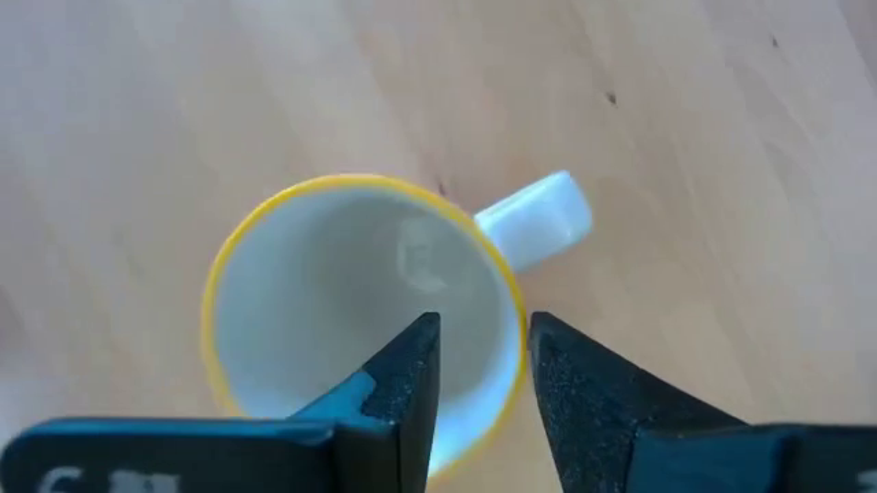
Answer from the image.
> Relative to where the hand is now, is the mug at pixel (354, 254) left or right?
left
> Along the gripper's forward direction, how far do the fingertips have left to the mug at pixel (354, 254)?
7.4 cm
